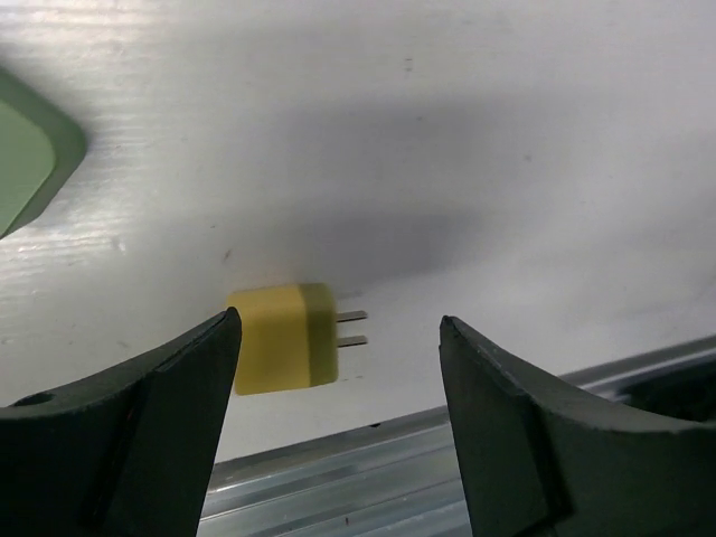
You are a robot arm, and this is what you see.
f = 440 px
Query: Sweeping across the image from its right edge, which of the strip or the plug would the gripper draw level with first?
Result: The plug
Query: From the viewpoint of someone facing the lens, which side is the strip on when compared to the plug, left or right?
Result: Right
